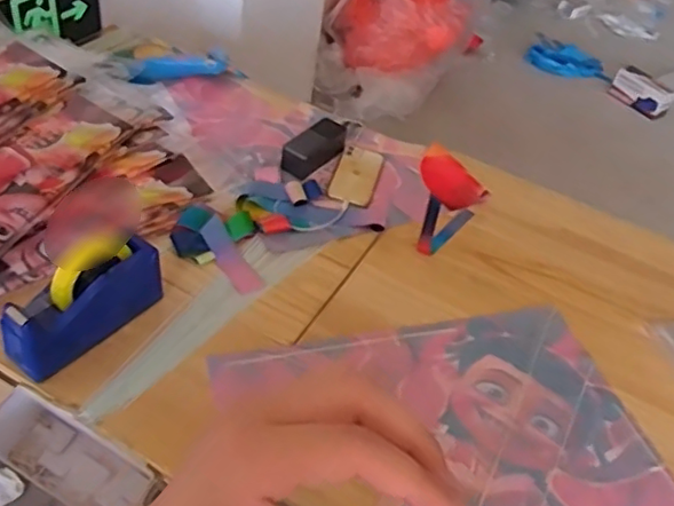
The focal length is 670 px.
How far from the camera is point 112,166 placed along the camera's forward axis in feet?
3.328

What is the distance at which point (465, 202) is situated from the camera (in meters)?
1.161

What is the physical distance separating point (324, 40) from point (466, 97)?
540 mm

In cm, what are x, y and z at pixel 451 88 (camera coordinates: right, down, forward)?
(39.0, -56.2, 233.3)

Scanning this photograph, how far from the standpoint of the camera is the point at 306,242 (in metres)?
1.032

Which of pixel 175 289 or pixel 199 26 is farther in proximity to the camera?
pixel 199 26

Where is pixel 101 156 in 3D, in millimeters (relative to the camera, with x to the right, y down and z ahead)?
(-360, -148, 1011)

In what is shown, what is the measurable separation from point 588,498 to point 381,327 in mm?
328

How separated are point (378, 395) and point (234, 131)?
100.6cm

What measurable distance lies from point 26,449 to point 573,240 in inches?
34.45

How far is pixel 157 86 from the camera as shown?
120.2 centimetres

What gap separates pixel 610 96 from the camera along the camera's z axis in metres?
2.489

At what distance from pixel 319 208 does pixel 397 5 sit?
1.267 meters

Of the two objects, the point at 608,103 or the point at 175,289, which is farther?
the point at 608,103

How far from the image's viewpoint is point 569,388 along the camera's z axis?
910 millimetres

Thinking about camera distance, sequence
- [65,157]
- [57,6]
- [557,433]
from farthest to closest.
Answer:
[57,6]
[65,157]
[557,433]

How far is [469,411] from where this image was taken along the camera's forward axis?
2.804 feet

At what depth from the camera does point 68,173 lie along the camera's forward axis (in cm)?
96.5

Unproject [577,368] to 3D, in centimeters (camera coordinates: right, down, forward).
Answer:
(32.6, 15.7, 93.9)

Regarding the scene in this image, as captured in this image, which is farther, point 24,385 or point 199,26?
point 199,26

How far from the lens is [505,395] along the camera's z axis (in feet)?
2.896

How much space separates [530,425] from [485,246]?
1.042ft

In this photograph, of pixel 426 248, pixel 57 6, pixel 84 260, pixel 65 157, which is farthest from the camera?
pixel 57 6
